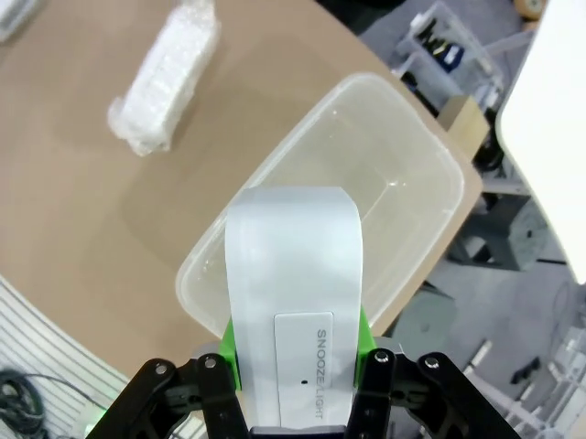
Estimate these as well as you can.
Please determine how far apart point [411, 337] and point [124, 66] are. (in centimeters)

117

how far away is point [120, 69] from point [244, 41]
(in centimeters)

17

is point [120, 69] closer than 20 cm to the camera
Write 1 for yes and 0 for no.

0

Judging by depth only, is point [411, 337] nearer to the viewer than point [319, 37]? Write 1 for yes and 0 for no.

0

